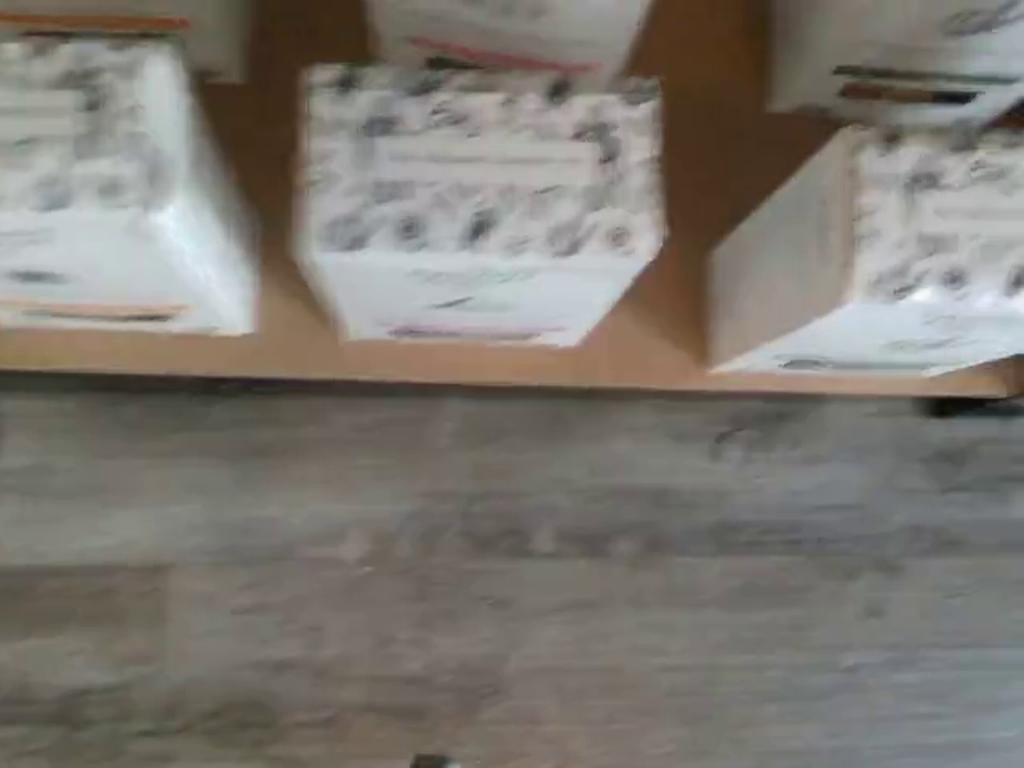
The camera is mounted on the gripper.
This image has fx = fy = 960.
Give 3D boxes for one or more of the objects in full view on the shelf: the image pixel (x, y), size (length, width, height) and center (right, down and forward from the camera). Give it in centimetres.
white patterned box: [519, 208]; [12.1, 7.2, 18.6]; [-1.6, -6.1, 41.7] cm

